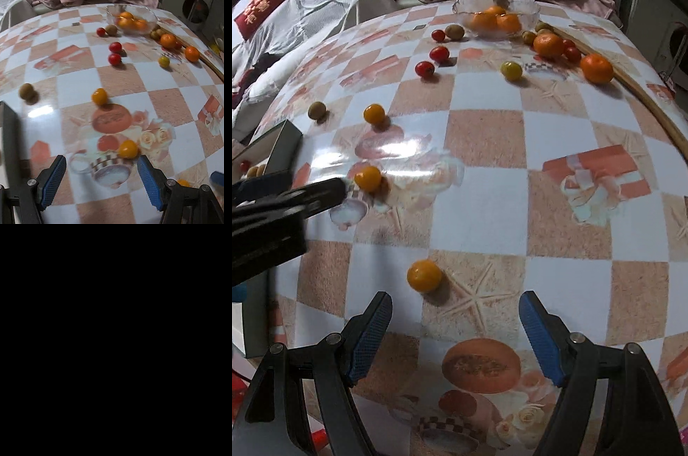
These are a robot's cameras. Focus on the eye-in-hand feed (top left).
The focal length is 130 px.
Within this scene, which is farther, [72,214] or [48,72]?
[48,72]

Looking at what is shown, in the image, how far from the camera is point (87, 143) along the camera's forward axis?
150 millimetres

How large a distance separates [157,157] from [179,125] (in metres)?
0.06

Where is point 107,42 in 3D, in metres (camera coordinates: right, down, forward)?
(-0.006, -0.145, 0.238)

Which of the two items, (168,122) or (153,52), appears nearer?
(168,122)

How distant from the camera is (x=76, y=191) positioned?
12.3cm

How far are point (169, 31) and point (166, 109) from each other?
260 mm

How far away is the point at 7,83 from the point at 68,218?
25.5 centimetres

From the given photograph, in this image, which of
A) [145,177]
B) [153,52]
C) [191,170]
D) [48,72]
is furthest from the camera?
[153,52]

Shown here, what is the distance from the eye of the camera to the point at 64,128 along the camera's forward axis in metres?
0.16

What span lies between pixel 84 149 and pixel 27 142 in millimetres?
82

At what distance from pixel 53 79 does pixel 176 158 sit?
0.22 metres

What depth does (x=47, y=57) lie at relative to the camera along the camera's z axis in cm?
21.3

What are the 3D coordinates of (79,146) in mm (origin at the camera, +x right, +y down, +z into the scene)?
(-39, 42, 147)

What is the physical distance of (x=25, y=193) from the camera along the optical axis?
0.05 m

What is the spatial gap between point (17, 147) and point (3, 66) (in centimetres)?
21.3

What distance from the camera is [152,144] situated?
0.16 meters

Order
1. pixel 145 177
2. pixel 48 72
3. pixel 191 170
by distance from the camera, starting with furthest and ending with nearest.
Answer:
pixel 48 72 → pixel 191 170 → pixel 145 177

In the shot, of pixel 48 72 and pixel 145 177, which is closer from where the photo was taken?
pixel 145 177

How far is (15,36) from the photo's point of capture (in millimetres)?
266

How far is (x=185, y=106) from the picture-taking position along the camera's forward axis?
0.19 m

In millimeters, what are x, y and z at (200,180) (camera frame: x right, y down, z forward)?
(136, 97, 136)

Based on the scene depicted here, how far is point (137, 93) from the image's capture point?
0.614ft
